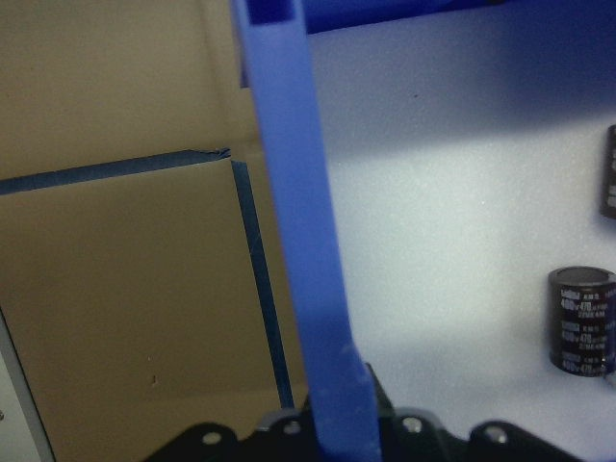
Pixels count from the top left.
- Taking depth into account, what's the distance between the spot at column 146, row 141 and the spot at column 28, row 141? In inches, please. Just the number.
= 3.2
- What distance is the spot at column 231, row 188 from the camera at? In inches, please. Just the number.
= 12.1
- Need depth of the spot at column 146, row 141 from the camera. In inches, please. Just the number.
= 11.9
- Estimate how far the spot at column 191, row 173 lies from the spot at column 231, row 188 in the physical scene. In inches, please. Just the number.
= 1.1
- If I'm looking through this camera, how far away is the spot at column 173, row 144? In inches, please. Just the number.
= 11.9
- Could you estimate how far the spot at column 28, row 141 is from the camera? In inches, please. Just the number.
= 11.8
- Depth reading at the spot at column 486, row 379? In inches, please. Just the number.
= 10.9
